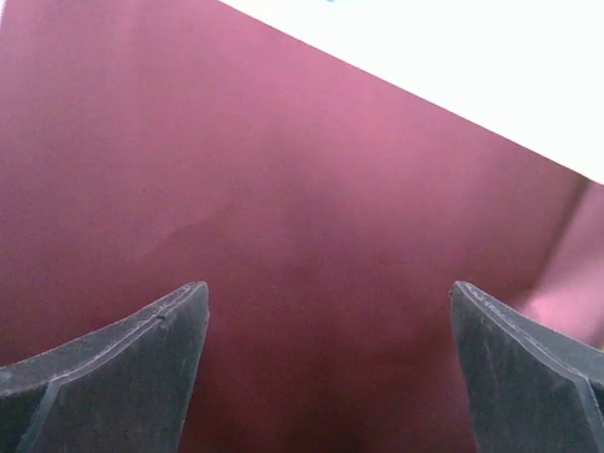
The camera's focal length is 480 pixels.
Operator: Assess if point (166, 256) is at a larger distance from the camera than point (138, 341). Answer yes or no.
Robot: yes
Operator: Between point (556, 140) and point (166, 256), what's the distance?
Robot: 27.5 centimetres
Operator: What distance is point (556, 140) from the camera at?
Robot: 28.9 centimetres
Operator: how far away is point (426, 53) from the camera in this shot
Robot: 32.9 centimetres
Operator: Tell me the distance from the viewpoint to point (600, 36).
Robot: 29.4 centimetres
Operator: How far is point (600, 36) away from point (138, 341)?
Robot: 33.4 centimetres
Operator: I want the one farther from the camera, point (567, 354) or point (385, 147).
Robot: point (385, 147)
